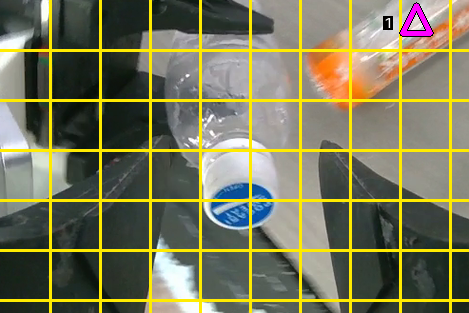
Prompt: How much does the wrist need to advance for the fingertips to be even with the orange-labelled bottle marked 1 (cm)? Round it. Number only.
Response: 17

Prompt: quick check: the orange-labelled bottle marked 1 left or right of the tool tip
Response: right

